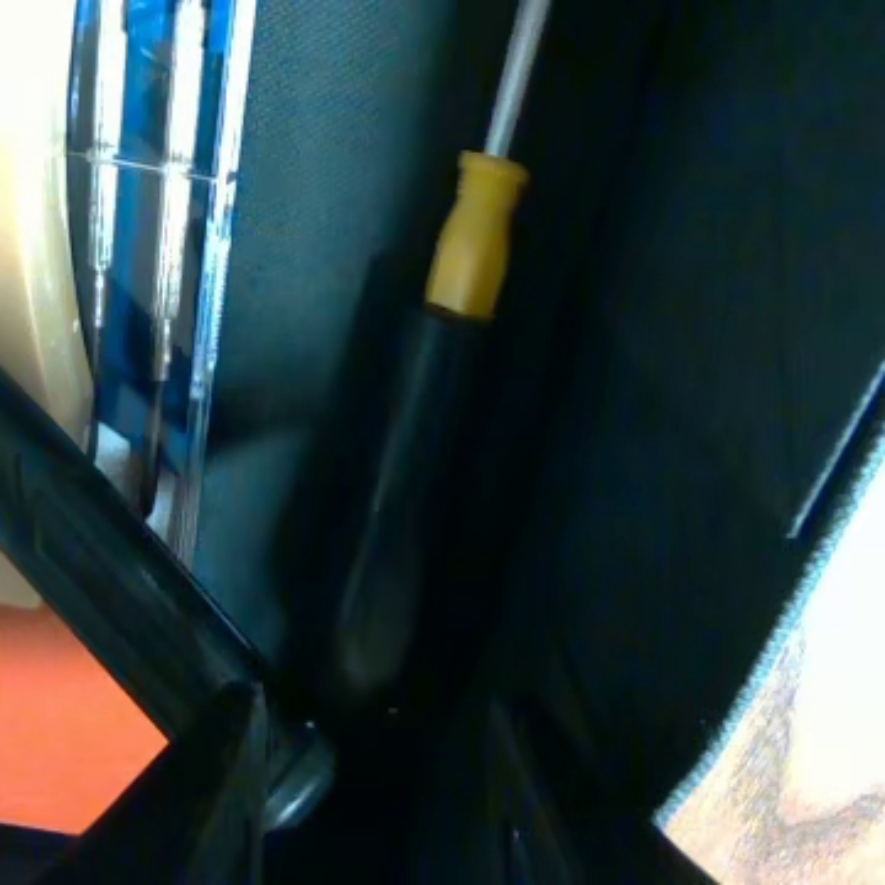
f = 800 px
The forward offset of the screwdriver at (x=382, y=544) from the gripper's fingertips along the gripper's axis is 3.8 centimetres.
